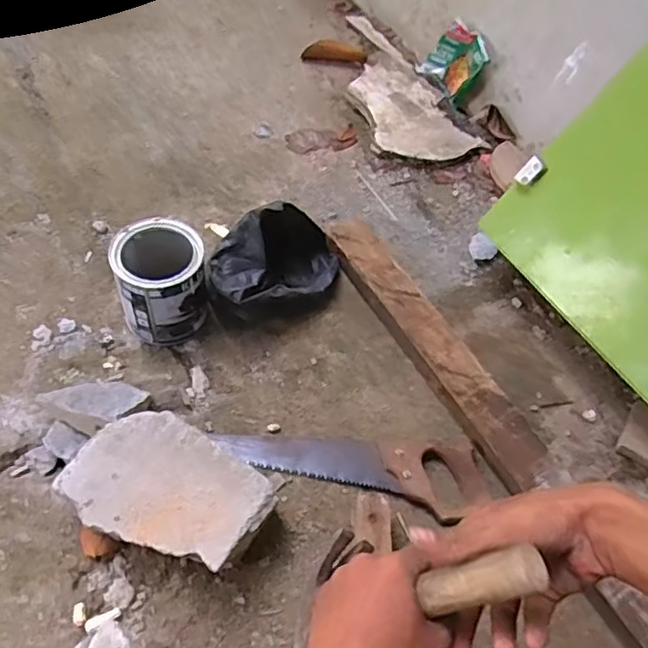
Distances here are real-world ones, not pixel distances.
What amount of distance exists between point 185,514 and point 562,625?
425mm

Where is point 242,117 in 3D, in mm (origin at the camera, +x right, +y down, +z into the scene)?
(-144, -366, 1065)

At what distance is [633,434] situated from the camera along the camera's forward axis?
2.504 ft

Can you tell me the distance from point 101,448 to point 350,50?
894 millimetres

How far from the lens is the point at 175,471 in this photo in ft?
2.056

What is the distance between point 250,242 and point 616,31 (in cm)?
65.0

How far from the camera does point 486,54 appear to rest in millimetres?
1029

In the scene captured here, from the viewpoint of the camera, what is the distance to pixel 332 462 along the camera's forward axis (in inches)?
28.50

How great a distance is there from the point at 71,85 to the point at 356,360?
74.2 cm

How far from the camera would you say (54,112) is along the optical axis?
1036 mm

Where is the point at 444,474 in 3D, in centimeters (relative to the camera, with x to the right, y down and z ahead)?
(14.5, 18.1, 72.2)

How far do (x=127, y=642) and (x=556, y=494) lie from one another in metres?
0.396

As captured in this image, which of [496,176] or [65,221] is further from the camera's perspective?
[496,176]

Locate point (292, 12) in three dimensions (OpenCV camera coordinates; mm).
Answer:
(-67, -658, 1266)

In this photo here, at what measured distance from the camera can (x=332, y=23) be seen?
1.239m

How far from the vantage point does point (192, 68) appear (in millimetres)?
1135

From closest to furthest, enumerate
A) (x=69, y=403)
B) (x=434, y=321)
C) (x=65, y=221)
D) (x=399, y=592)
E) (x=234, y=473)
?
(x=399, y=592), (x=234, y=473), (x=69, y=403), (x=434, y=321), (x=65, y=221)

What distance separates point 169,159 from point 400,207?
39.0cm

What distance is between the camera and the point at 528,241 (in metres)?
0.787

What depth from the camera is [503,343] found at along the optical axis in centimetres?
83.8

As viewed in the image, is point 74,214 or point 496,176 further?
point 496,176

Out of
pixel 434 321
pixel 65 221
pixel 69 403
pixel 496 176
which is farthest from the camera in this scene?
pixel 496 176

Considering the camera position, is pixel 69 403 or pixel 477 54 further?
pixel 477 54
